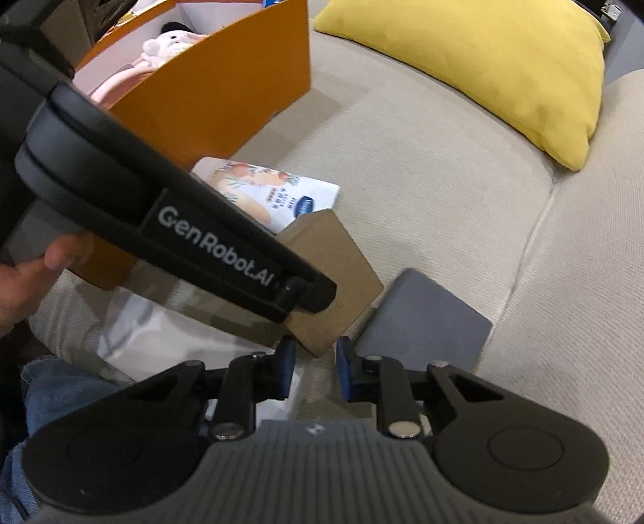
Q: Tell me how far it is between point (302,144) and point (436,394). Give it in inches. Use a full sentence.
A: The actual distance between point (302,144) and point (436,394) is close to 9.0 inches.
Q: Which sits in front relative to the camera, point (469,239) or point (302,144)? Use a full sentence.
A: In the depth comparison of point (469,239) and point (302,144), the closer one is point (469,239).
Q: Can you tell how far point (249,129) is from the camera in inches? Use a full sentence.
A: Looking through the camera, point (249,129) is about 9.4 inches away.
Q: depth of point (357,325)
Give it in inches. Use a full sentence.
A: The camera depth at point (357,325) is 7.2 inches.
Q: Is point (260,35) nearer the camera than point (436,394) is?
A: no
